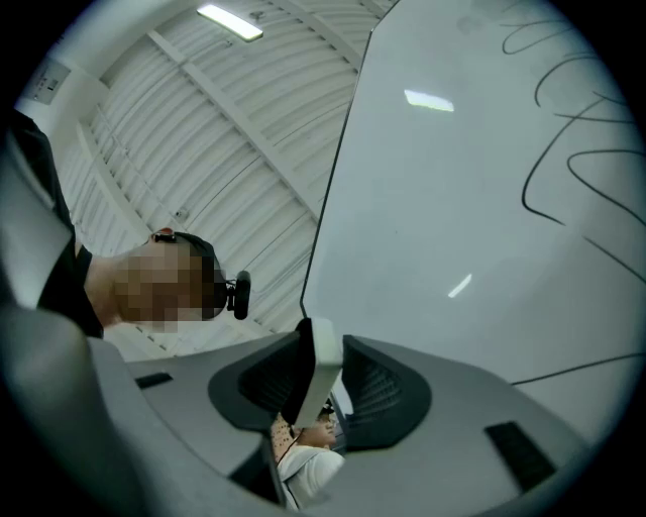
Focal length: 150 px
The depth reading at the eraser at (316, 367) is 93 mm.
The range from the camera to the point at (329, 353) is 98 mm.
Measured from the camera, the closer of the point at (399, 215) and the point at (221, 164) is the point at (399, 215).
